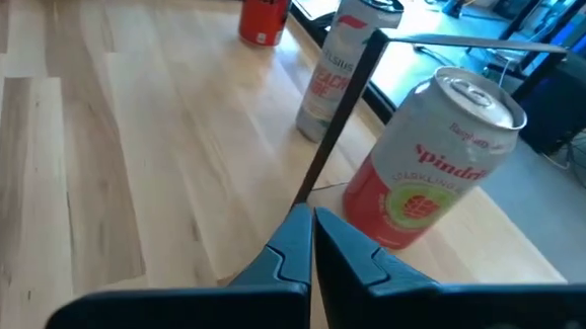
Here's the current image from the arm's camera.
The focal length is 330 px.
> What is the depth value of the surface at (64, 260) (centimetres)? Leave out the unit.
21.7
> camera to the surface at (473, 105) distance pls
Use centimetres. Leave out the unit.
17.3
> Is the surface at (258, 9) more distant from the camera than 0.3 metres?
Yes
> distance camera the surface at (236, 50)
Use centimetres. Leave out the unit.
46.1
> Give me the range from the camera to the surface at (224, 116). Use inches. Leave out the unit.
14.2
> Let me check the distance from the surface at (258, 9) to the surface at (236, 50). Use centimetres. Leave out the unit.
6.1
